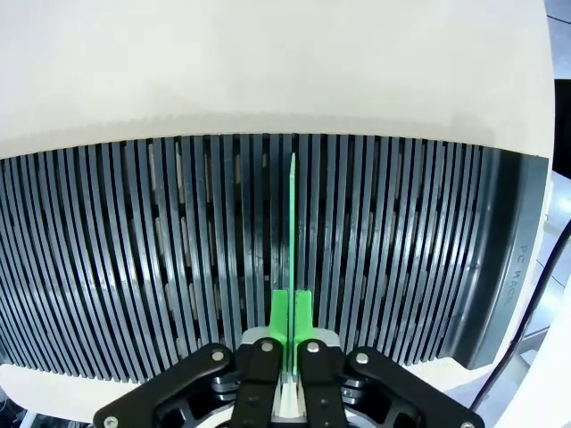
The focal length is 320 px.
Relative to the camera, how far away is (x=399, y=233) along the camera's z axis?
19.3 cm

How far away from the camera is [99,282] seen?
0.183 metres

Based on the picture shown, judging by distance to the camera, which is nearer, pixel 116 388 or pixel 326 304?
pixel 326 304

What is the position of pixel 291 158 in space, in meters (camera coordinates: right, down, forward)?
(0.003, -0.035, 0.171)

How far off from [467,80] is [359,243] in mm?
145

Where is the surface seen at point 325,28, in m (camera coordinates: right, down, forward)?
(0.025, -0.121, 0.171)

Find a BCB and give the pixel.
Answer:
(293, 222)

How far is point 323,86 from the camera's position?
184 mm

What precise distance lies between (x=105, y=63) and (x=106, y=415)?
0.191 metres

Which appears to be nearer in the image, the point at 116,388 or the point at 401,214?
the point at 401,214

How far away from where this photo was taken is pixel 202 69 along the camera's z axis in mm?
172

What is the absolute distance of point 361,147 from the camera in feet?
0.572

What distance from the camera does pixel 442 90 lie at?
192mm

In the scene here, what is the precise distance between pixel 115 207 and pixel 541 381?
2.072ft

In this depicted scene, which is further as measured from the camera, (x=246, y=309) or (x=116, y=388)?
(x=116, y=388)

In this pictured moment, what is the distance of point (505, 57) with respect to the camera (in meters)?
0.186

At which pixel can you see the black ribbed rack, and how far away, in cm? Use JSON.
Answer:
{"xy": [133, 251], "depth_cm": 17.8}

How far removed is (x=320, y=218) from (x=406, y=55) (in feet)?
0.407

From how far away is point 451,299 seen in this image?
0.217m
